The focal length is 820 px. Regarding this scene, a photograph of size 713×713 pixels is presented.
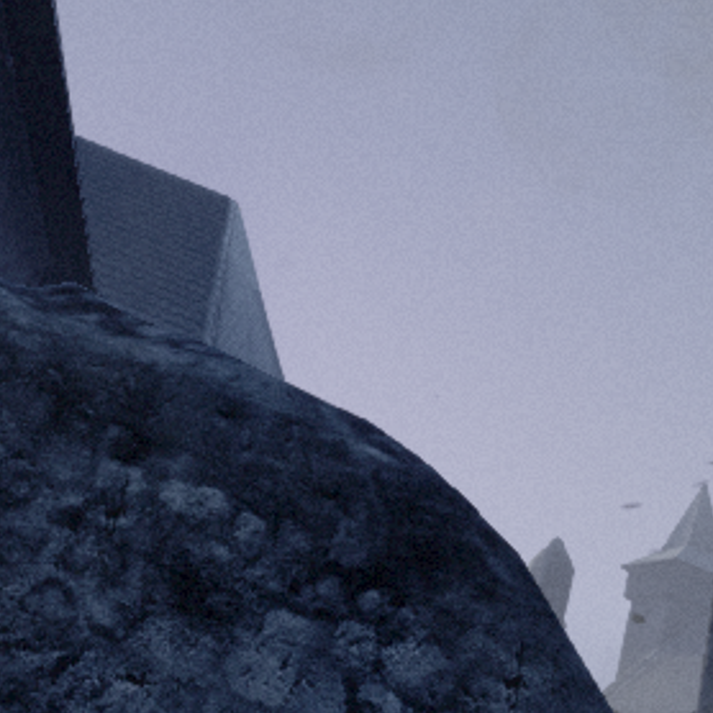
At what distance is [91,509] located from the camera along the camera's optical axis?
5.86ft

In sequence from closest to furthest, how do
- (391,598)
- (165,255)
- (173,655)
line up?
(173,655)
(391,598)
(165,255)

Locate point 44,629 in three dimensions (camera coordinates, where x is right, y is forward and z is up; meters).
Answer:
(-0.67, 1.66, -0.58)

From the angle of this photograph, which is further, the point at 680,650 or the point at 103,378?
the point at 680,650

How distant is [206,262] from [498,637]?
13772 millimetres

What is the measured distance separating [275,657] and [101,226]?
13.9 m

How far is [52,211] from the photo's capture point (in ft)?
29.4

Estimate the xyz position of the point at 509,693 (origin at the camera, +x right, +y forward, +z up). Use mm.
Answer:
(312, 1809, -723)

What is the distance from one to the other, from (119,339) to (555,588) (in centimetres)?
3521

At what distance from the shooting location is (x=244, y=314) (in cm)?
1509

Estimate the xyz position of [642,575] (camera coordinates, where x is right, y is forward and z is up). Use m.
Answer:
(13.91, 43.27, -11.03)

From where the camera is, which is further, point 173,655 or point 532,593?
point 532,593

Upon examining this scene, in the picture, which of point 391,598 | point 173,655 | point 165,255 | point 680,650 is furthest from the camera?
point 680,650

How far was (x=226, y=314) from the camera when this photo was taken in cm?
1436

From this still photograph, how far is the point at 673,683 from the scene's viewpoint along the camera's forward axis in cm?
3617

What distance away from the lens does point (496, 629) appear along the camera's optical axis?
1855mm

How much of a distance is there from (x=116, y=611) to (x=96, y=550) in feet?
0.46

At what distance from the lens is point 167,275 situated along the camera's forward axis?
1418 centimetres

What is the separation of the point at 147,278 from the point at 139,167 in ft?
13.3

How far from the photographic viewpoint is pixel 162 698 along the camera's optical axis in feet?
5.47

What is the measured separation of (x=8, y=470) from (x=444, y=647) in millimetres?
1047

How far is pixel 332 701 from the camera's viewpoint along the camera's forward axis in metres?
1.74

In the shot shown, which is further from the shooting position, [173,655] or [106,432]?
[106,432]
